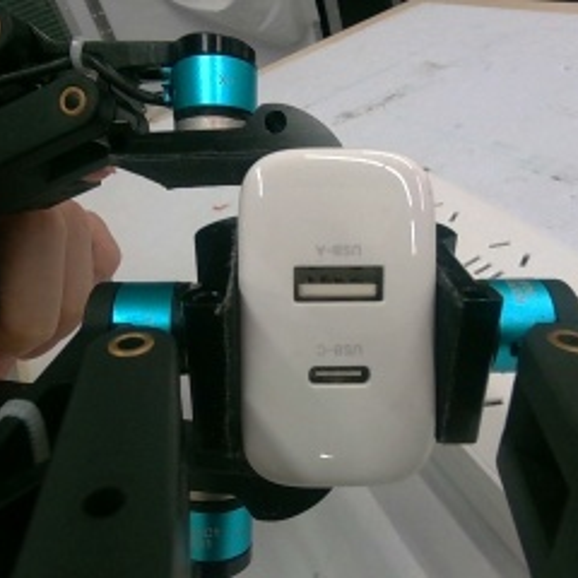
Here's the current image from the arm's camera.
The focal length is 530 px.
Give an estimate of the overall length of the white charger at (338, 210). 5.5 centimetres or so.
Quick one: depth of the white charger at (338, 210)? Around 8.4 centimetres.
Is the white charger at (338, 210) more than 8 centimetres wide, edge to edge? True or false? false
